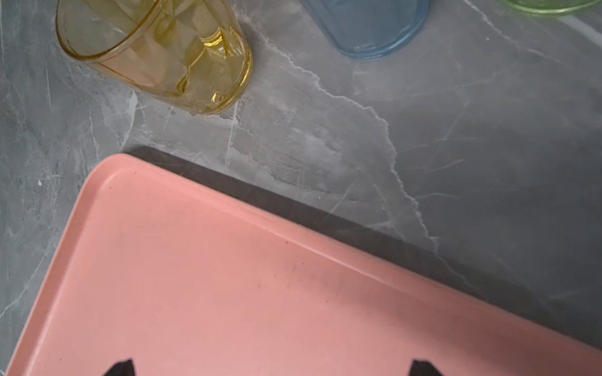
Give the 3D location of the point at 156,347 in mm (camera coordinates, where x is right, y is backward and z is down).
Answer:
(-89, -213, 92)

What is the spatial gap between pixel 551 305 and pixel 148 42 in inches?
7.96

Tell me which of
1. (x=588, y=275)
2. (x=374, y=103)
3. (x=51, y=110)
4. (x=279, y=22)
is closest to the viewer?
(x=588, y=275)

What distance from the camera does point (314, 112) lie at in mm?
213

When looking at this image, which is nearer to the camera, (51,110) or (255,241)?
(255,241)

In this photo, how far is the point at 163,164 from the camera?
9.77 inches

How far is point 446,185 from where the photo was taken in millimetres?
180

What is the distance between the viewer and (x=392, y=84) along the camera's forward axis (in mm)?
200

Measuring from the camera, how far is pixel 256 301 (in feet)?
0.647

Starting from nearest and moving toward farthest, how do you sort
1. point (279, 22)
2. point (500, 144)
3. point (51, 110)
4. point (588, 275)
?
1. point (588, 275)
2. point (500, 144)
3. point (279, 22)
4. point (51, 110)

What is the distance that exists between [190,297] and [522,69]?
0.210 m

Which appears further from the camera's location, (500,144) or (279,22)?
(279,22)

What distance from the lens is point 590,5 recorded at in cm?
17.1

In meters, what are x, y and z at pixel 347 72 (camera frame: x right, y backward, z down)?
(0.027, -0.212, -0.064)

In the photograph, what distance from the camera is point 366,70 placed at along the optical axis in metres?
0.207

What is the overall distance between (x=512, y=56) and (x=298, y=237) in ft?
0.441

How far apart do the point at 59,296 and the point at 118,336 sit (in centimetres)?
6.8

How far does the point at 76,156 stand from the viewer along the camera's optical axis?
28.5 centimetres

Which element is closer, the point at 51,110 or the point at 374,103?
the point at 374,103

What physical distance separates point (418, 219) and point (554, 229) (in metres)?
0.053

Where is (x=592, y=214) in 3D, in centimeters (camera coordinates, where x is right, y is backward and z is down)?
(11.8, -15.8, 1.0)

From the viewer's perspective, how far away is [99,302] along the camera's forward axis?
0.776 ft

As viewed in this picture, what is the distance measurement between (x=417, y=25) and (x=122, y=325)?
246mm
